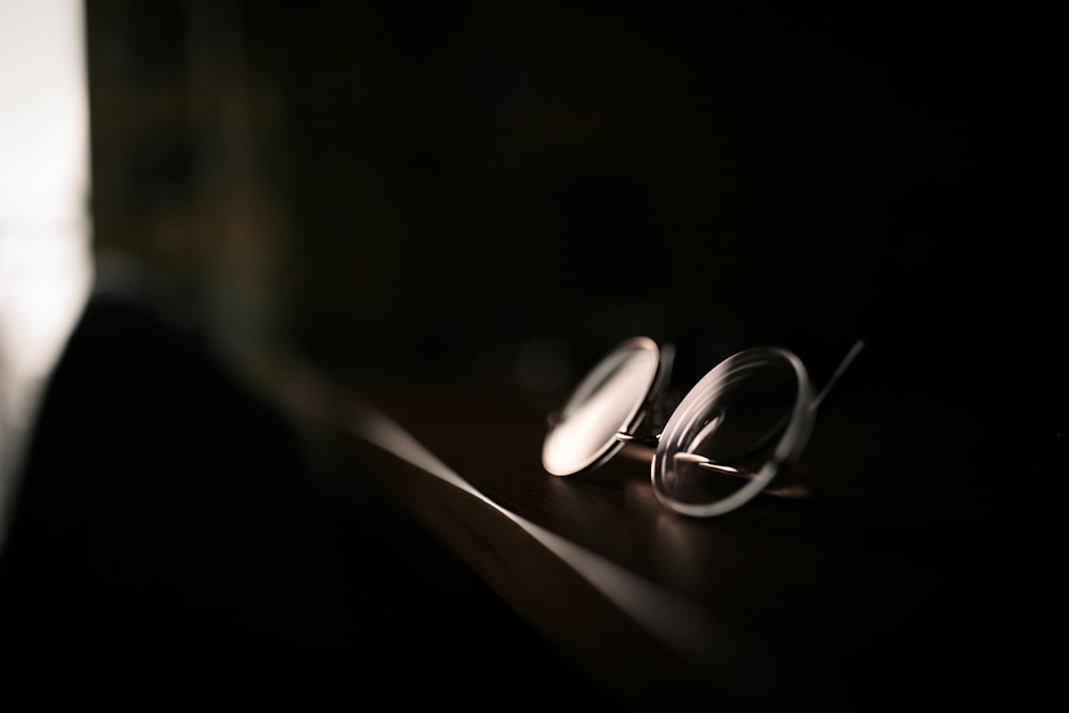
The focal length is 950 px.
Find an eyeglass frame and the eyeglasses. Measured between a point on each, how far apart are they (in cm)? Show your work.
Eyeglass frame: pixel (680, 416), depth ≈ 35.5 cm
Eyeglasses: pixel (696, 427), depth ≈ 35.2 cm
Gap across the image ≈ 0.7 cm
Depth gap = 35.5 - 35.2 = 0.3 cm
Total distance = √(gap across the image² + depth gap²) = √(0.7² + 0.3²) = 0.8 cm
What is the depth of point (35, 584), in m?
0.489
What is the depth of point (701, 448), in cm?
35.0
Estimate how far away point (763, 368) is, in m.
0.343
